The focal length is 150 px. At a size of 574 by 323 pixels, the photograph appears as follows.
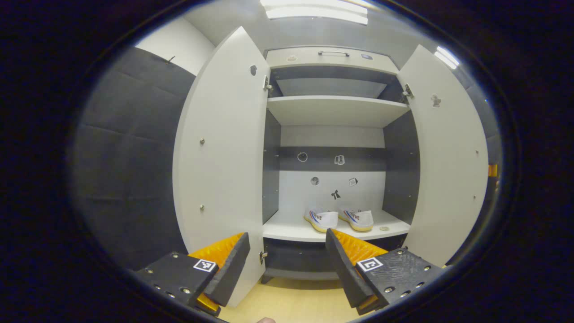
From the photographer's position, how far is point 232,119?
0.248 m

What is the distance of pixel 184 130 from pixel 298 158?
54.5 cm

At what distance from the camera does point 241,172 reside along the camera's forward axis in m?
0.293

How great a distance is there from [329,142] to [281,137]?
0.231 m

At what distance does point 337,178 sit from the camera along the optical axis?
2.028ft

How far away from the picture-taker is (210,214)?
7.38 inches

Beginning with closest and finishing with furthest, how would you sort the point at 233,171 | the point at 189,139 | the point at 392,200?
the point at 189,139 → the point at 233,171 → the point at 392,200

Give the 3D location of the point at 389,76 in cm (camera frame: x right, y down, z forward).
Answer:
(41.6, -39.6, 36.0)

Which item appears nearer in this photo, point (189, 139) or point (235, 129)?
point (189, 139)

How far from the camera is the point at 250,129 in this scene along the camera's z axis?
0.323 m

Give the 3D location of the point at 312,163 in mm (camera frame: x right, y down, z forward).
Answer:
(117, 5, 642)

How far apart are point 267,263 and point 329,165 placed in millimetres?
593

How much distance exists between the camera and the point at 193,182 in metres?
0.161

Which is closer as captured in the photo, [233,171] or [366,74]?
[233,171]

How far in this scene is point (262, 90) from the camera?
1.249ft

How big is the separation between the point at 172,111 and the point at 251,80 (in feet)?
2.772

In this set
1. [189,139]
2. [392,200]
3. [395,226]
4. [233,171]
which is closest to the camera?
[189,139]

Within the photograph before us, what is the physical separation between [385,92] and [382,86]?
0.117 ft

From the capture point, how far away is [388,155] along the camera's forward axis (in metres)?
0.547

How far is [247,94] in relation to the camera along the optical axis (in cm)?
29.7

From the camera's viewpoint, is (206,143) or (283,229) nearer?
(206,143)

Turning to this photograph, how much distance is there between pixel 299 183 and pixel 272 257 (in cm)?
42.4

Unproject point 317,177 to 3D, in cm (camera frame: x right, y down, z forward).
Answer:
(14.0, 7.7, 63.4)
